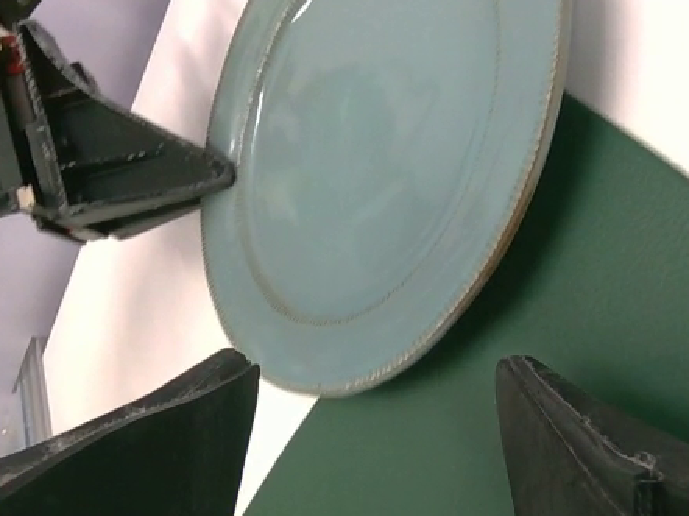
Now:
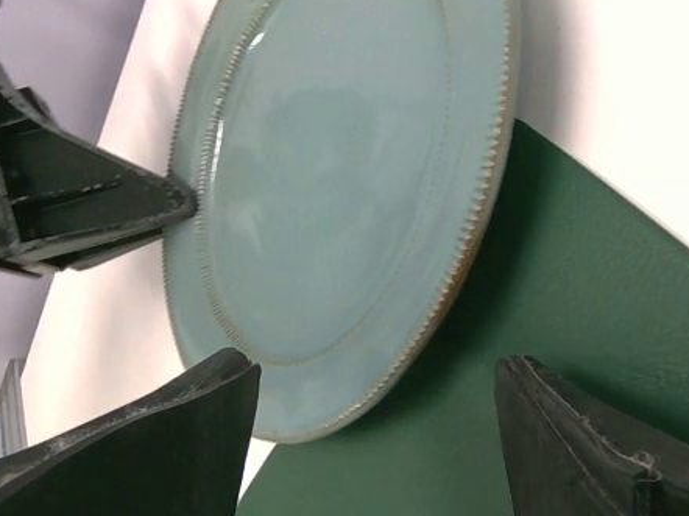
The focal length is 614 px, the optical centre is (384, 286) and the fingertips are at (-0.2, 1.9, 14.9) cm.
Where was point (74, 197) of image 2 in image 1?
[119, 164]
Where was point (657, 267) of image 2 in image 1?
out of view
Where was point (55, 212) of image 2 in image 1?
[101, 179]
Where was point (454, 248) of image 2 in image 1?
[497, 221]
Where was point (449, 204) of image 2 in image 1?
[494, 177]
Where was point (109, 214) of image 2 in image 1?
[152, 181]
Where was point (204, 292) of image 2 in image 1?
[243, 259]
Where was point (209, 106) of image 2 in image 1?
[249, 80]
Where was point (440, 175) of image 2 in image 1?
[485, 148]
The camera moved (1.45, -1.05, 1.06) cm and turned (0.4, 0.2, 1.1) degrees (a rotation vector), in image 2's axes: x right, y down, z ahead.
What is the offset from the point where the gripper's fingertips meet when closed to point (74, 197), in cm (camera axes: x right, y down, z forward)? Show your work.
Match in image 1: (119, 164)
Lens distortion: small
Corrected for the turn = (119, 164) rotated by (-0.4, -0.2, -1.1) degrees = (115, 173)
Disparity in x = 115 − 74 = 41 px
Pixels from centre = 115 − 384 = -269 px
Depth = (focal length × move right − pixels from centre × move ahead) ÷ disparity = (614 × 1.45 − (-269) × 1.06) ÷ 41 = (890.3 − (-285.14)) ÷ 41 = 1175.44 ÷ 41 = 28.7 cm
Right of the camera ≈ -14.6 cm
Down from the camera ≈ -4.2 cm
From the fingertips = (right, down, depth) − fingertips = (-14.6, -4.2, 28.7) − (-0.2, 1.9, 14.9) = (-14.4, -6.1, 13.8) cm
Between the fingers? no
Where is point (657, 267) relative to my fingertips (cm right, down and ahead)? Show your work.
Match in image 1: out of view, so can't triangulate
Depth ≈ 13.7 cm
Right of the camera = (x − centre x) × depth ÷ focal length = (657 − 384) × 13.7 ÷ 614 = 6.1 cm
Down from the camera = (y − centre y) × depth ÷ focal length = (267 − 286) × 13.7 ÷ 614 = -0.4 cm
From the fingertips = (right, down, depth) − fingertips = (6.1, -0.4, 13.7) − (-0.2, 1.9, 14.9) = (6.3, -2.3, -1.2) cm
Between the fingers? no
